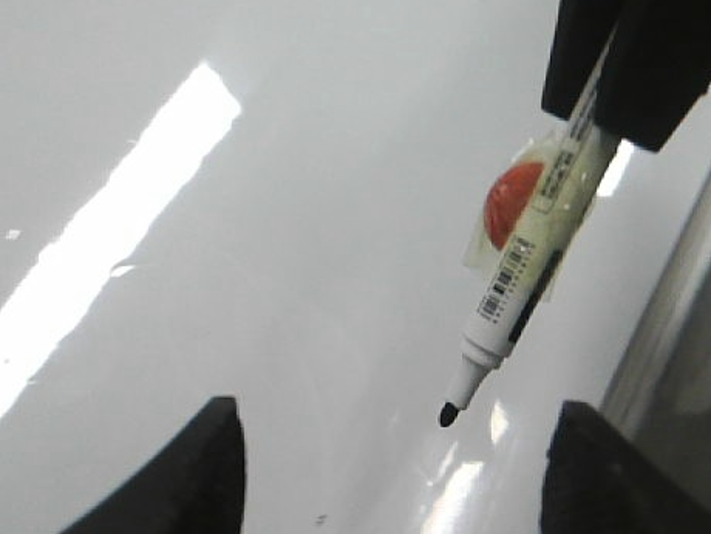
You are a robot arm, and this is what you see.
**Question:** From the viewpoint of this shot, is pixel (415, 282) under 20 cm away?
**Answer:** No.

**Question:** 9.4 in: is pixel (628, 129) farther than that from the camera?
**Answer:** No.

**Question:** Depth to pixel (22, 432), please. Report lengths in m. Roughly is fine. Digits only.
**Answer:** 0.29

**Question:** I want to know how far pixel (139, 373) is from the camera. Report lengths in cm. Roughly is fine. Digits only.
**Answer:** 30

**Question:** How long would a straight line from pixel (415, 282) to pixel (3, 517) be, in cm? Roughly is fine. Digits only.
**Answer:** 18

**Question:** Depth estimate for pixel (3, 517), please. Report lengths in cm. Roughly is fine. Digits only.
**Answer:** 28

